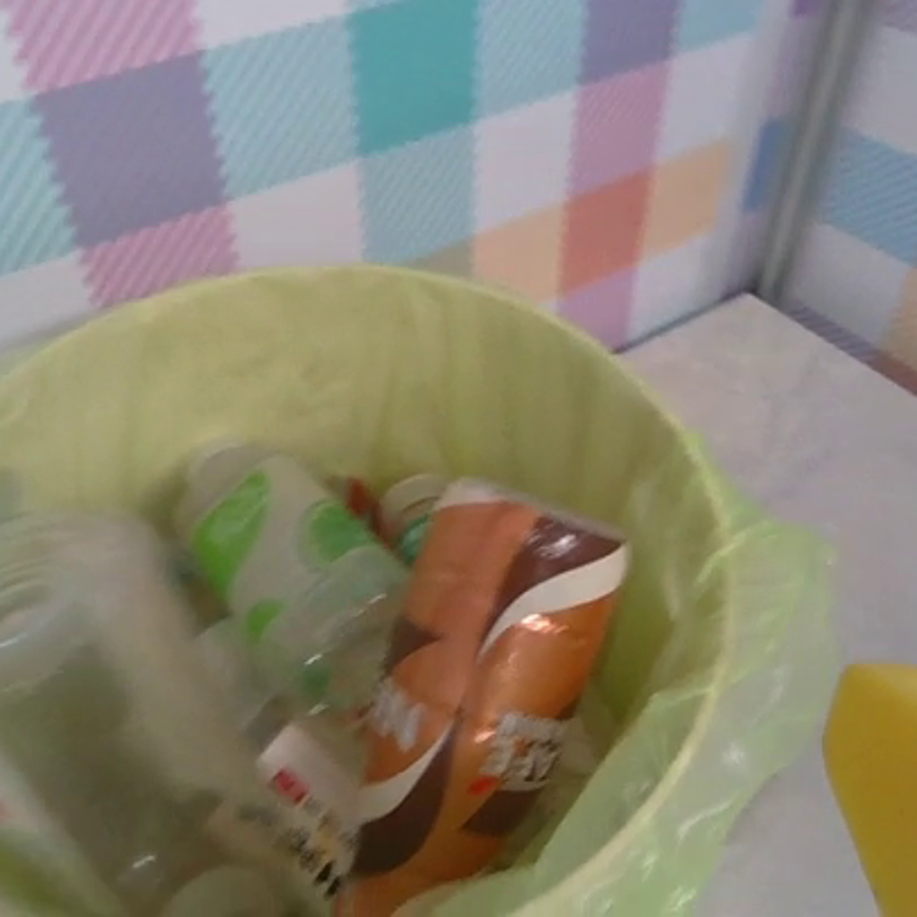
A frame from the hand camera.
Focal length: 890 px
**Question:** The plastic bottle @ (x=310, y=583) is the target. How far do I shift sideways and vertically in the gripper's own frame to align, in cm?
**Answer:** To center the plastic bottle @ (x=310, y=583) on the tool axis, the gripper moves 2 cm to the left and 12 cm down.

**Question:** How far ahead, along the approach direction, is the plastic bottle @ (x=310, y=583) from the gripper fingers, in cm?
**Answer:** Moving straight along its axis, the tool tip reaches the level of the plastic bottle @ (x=310, y=583) after 17 cm.

